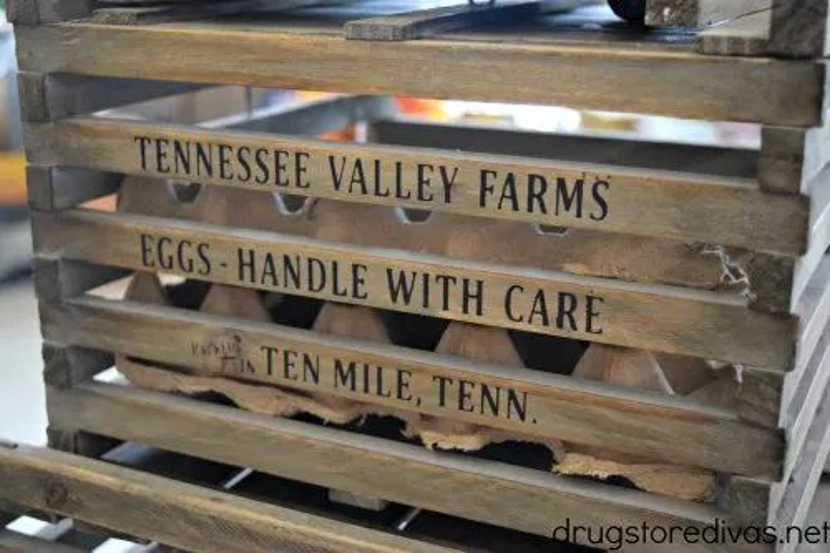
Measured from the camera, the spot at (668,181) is 68 cm away.
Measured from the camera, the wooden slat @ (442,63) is 71 cm away.
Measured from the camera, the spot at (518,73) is 69 cm away.
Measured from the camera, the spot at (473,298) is 73 cm away.
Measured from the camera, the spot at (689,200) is 68 cm away.
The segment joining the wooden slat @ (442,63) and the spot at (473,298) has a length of 10 cm.
